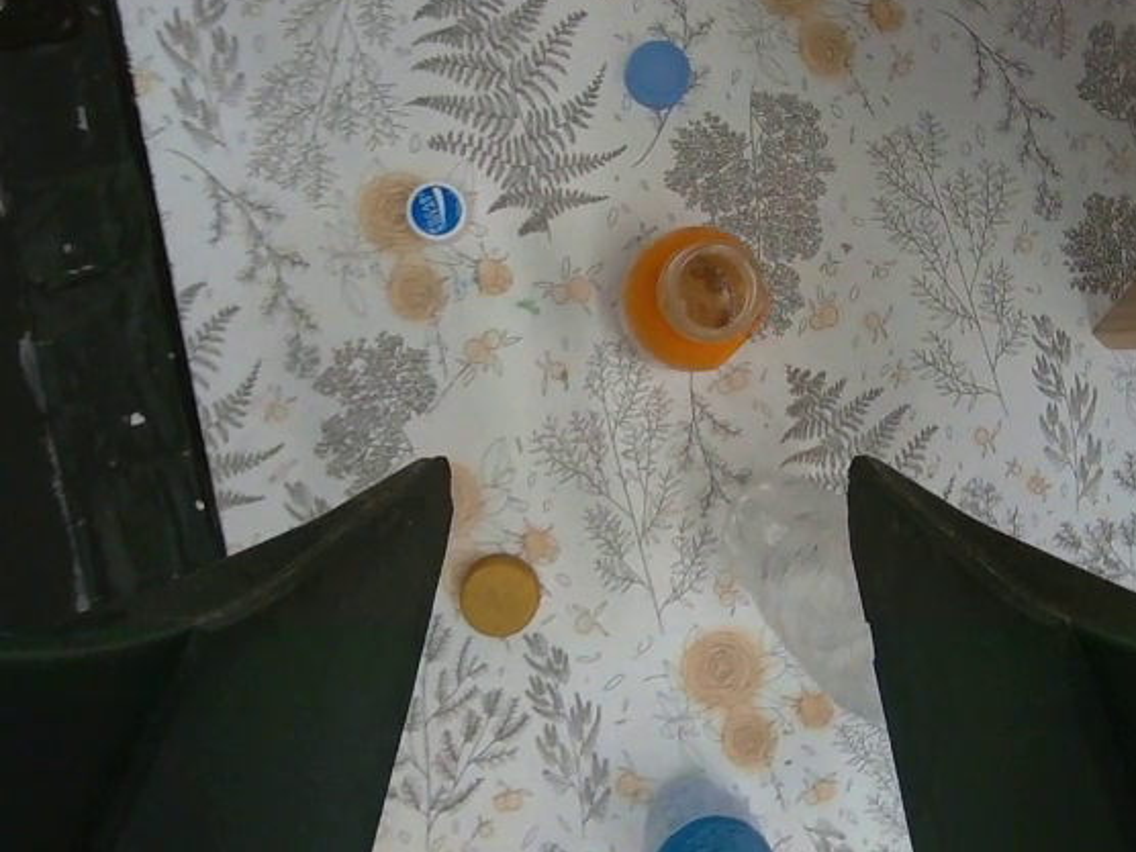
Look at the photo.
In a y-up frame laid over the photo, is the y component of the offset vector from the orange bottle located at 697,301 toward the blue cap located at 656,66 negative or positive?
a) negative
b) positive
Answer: b
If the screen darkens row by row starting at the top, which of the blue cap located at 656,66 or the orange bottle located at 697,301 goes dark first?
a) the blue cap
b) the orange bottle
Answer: a
